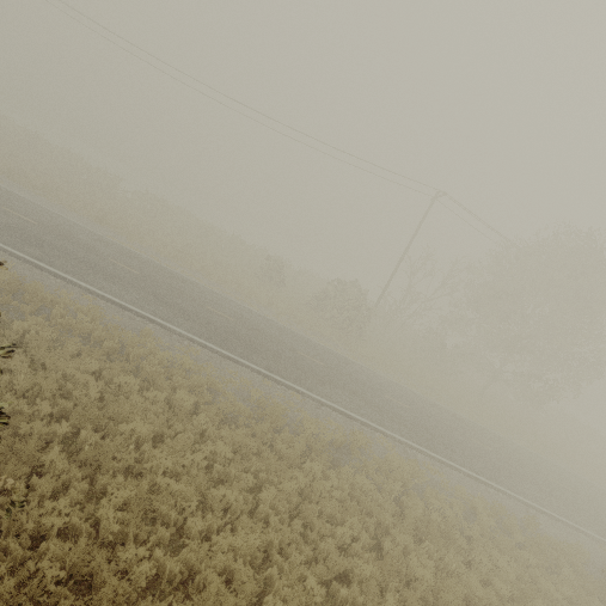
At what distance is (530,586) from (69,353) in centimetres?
1423

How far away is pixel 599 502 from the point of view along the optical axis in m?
19.5

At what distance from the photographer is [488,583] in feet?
33.5

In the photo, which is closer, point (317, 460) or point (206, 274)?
point (317, 460)

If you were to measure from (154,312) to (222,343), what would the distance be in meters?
2.96

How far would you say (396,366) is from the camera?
2605 centimetres

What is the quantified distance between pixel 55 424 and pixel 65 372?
2400 millimetres

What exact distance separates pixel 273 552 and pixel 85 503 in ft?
12.5

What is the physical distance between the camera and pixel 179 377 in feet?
39.3

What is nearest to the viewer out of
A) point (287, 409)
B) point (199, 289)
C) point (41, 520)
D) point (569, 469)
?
point (41, 520)

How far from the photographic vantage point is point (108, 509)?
730 centimetres

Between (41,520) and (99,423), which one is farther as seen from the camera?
(99,423)

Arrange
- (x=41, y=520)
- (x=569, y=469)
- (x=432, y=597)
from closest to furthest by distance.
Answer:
(x=41, y=520)
(x=432, y=597)
(x=569, y=469)

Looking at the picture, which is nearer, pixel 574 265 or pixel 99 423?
pixel 99 423

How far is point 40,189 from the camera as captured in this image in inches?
992

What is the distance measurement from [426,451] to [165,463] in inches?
442

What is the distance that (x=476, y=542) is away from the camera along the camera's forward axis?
451 inches

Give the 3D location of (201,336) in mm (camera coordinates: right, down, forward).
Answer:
(-4072, 1399, 15826)

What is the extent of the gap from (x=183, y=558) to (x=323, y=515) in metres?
3.98

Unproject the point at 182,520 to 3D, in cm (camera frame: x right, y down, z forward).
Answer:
(-238, 436, 773)

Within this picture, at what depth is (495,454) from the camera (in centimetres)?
1880

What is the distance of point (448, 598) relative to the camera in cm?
849

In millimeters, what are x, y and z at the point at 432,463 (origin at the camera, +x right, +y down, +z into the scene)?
(5326, 6602, 15259)
